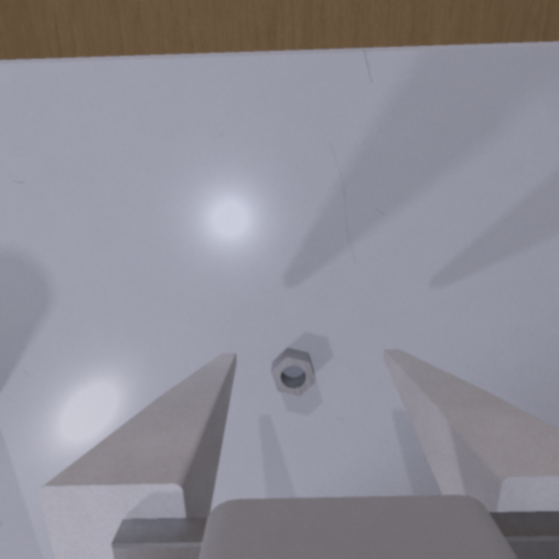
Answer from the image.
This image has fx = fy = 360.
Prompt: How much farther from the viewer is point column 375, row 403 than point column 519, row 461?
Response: roughly 114 mm

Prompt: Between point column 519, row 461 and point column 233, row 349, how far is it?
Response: roughly 130 mm

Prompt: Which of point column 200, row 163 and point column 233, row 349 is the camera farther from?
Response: point column 233, row 349

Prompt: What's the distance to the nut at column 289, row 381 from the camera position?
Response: roughly 180 mm

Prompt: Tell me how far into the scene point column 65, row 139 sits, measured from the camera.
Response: roughly 157 mm

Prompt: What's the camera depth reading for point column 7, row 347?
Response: roughly 185 mm

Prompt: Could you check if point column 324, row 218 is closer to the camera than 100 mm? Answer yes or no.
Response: no

